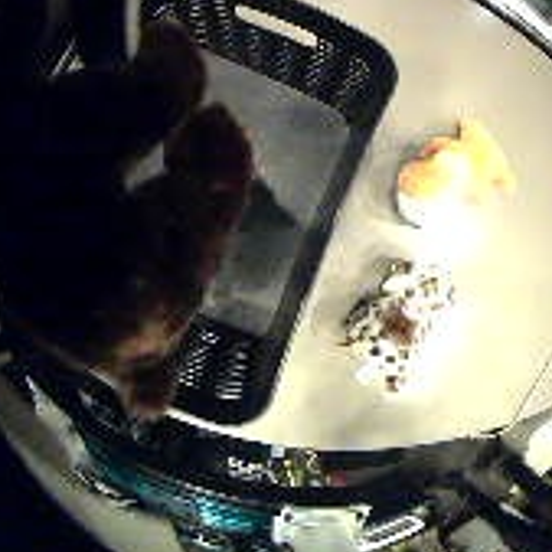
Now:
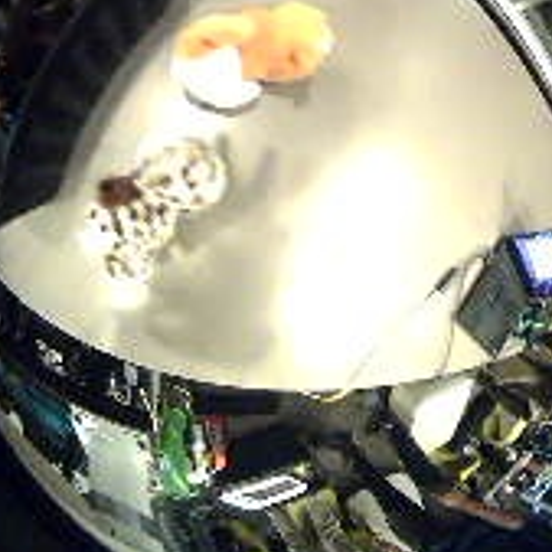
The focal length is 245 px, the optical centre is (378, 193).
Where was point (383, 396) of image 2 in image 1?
[494, 433]
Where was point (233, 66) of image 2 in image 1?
[450, 197]
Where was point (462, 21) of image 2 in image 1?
[550, 86]
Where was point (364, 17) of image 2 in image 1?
[495, 115]
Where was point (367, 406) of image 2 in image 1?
[479, 444]
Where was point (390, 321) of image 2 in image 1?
[543, 360]
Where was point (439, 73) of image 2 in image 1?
[550, 144]
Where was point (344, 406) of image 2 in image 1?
[458, 447]
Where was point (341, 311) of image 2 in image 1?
[515, 361]
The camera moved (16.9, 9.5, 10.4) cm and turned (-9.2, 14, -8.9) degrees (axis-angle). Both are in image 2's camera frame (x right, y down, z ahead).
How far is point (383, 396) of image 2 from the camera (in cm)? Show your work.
Same point in image 1: (494, 433)
Lens distortion: too large to triangulate
Estimated depth: about 124.7 cm
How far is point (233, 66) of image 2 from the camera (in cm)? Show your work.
Same point in image 1: (450, 197)
Lens distortion: too large to triangulate
Estimated depth: about 21.6 cm
